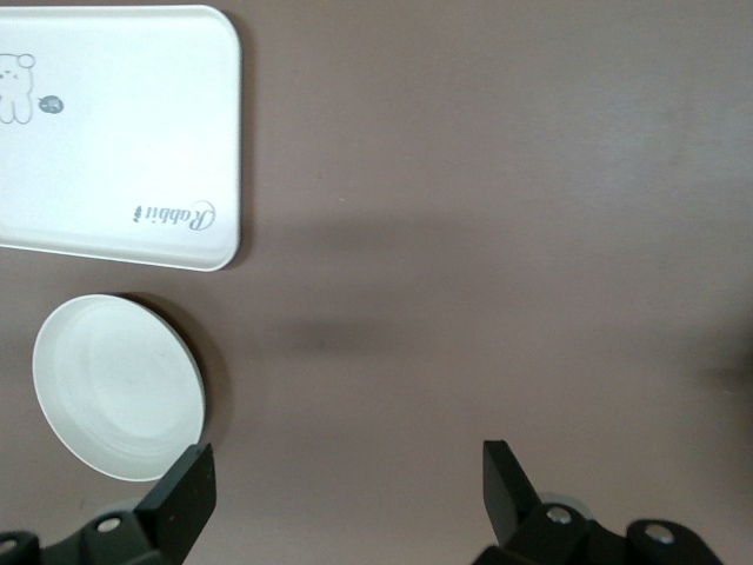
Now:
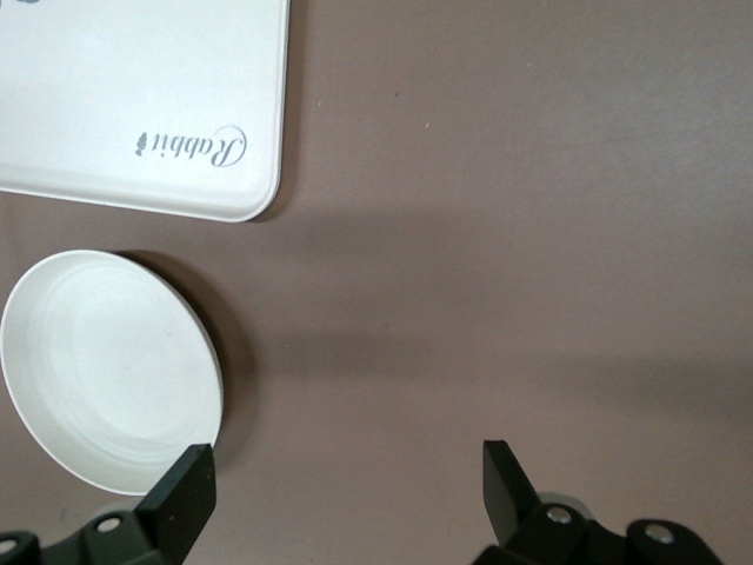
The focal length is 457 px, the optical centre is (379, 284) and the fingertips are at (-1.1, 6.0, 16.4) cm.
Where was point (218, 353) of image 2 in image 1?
[201, 369]
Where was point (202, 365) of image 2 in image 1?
[189, 378]
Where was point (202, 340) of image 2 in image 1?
[188, 359]
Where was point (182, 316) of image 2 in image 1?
[172, 341]
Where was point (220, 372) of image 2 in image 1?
[202, 383]
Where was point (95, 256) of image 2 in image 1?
[104, 298]
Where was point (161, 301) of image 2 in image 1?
[156, 331]
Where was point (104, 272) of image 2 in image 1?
[111, 310]
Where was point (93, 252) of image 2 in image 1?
[102, 295]
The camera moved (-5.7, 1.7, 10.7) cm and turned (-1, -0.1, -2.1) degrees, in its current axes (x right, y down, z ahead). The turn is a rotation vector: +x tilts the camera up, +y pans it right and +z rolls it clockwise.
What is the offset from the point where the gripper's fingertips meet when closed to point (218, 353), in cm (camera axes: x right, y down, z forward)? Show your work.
Same point in image 1: (201, 369)
Lens distortion: small, but the point shifts too little to triangulate reliably
Depth ≈ 34.2 cm
Right of the camera = (x − centre x) × depth / focal length = (218 − 379) × 34.2 / 457 = -12.0 cm
Down from the camera = (y − centre y) × depth / focal length = (353 − 284) × 34.2 / 457 = 5.2 cm
Offset = (right, down, depth) − fingertips = (-12.0, 5.2, 34.2) − (-1.1, 6.0, 16.4) = (-10.9, -0.8, 17.8) cm
Would closing now pinch that exact spot? no
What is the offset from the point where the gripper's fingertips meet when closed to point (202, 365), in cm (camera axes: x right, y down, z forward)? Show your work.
Same point in image 1: (189, 378)
Lens distortion: small, but the point shifts too little to triangulate reliably
Depth ≈ 33.8 cm
Right of the camera = (x − centre x) × depth / focal length = (202 − 379) × 33.8 / 457 = -13.1 cm
Down from the camera = (y − centre y) × depth / focal length = (365 − 284) × 33.8 / 457 = 6.0 cm
Offset = (right, down, depth) − fingertips = (-13.1, 6.0, 33.8) − (-1.1, 6.0, 16.4) = (-12.0, 0.0, 17.4) cm
Would closing now pinch that exact spot? no
